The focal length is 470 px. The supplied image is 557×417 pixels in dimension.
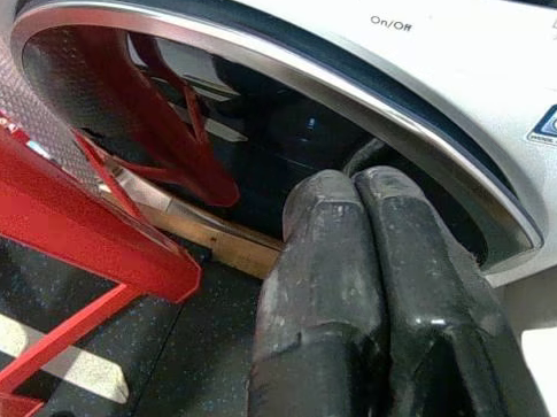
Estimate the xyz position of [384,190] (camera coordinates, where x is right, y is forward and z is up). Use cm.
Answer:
(1.7, 7.4, 0.3)

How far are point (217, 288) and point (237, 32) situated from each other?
0.533 meters

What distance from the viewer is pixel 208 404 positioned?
0.655m

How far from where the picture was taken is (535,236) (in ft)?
0.887

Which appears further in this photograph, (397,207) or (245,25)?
(245,25)

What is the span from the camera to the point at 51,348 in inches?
21.69

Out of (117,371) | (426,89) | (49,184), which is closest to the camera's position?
(426,89)

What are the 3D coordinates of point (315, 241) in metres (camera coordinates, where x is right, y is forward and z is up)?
(0.005, 0.065, -0.005)

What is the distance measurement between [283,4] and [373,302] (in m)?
0.181

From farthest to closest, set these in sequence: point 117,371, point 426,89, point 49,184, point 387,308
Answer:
point 117,371, point 49,184, point 426,89, point 387,308

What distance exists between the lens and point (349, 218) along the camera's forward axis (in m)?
0.069

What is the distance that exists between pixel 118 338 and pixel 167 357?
0.263 feet

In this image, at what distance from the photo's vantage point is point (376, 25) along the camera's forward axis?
7.64 inches

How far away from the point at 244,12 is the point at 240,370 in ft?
1.812

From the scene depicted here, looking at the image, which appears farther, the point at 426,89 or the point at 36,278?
the point at 36,278

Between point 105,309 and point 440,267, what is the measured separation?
0.565 meters

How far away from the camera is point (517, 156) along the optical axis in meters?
0.238

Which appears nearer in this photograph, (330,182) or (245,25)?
(330,182)

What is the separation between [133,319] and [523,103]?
2.083 ft

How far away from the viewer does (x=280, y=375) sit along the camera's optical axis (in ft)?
0.211

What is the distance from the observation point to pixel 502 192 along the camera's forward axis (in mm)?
241

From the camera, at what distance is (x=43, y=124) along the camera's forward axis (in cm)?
46.0

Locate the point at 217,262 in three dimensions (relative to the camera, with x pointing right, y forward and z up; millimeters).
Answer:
(-96, 738, -85)
